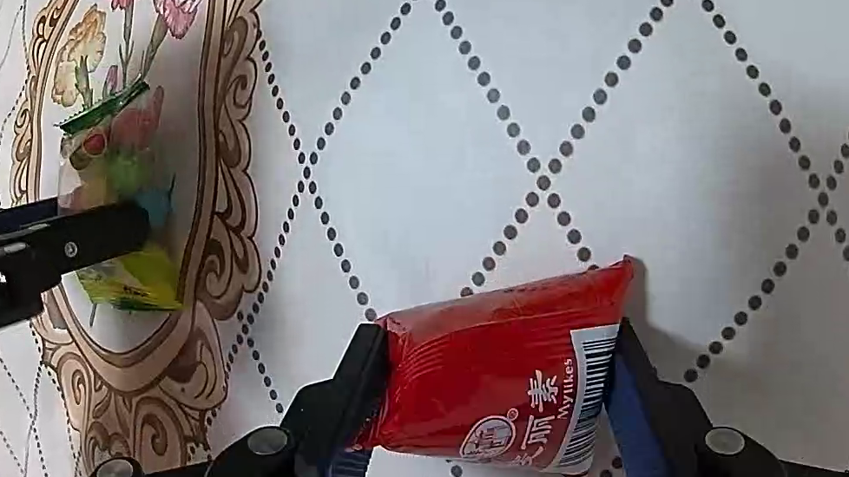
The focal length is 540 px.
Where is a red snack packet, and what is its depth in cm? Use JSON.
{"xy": [504, 374], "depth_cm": 10.1}
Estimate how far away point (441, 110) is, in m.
0.154
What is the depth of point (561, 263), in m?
0.140
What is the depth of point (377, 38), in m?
0.162
